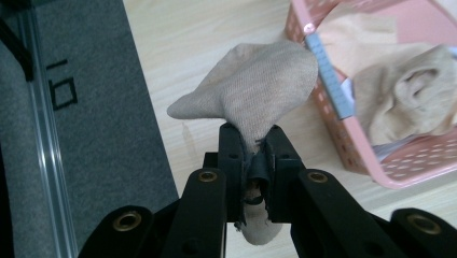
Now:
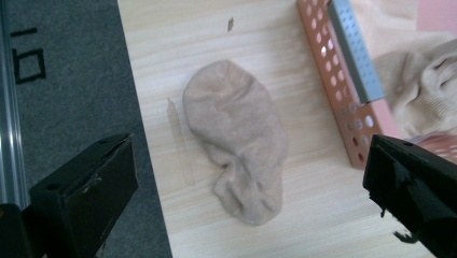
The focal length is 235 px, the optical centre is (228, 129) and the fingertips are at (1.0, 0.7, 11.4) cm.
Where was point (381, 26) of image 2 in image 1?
[362, 42]
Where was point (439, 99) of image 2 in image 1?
[410, 108]
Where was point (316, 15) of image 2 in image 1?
[300, 41]
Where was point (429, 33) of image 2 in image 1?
[406, 46]
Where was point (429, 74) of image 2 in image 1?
[401, 86]
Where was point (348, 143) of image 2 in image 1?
[339, 149]
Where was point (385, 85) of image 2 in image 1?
[368, 96]
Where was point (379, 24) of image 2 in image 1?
[361, 40]
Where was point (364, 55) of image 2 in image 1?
[335, 81]
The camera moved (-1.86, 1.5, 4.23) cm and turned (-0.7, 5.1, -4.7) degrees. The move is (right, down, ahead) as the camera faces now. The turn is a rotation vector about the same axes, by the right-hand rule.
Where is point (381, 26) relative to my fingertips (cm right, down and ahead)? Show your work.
In image 1: (362, 42)
Lens distortion: small
With the camera's turn undone = (362, 42) rotated by (0.7, -5.1, 4.7) degrees = (342, 53)
Disparity in x = 342 - 381 = -39 px
Pixels from centre = 342 - 228 = 114 px
Depth = (focal length * move right - pixels from centre * move ahead) / disparity = (235 * (-1.86) - 114 * 4.23) / (-39) = (-437.1 - 482.22) / (-39) = -919.32 / (-39) = 23.6 cm
Right of the camera: about 15.5 cm
Down from the camera: about -10.5 cm
Offset = (right, down, depth) - fingertips = (15.5, -10.5, 23.6) - (1.0, 0.7, 11.4) = (14.5, -11.2, 12.2) cm
Between the fingers? no
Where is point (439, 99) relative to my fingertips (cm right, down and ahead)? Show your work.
In image 1: (410, 108)
Lens distortion: small
With the camera's turn undone = (410, 108) rotated by (0.7, -5.1, 4.7) degrees = (380, 120)
Disparity in x = 380 - 439 = -59 px
Pixels from centre = 380 - 228 = 152 px
Depth = (focal length * move right - pixels from centre * move ahead) / disparity = (235 * (-1.86) - 152 * 4.23) / (-59) = (-437.1 - 642.96) / (-59) = -1080.06 / (-59) = 18.3 cm
Right of the camera: about 16.6 cm
Down from the camera: about -2.4 cm
Offset = (right, down, depth) - fingertips = (16.6, -2.4, 18.3) - (1.0, 0.7, 11.4) = (15.6, -3.1, 6.9) cm
Between the fingers? no
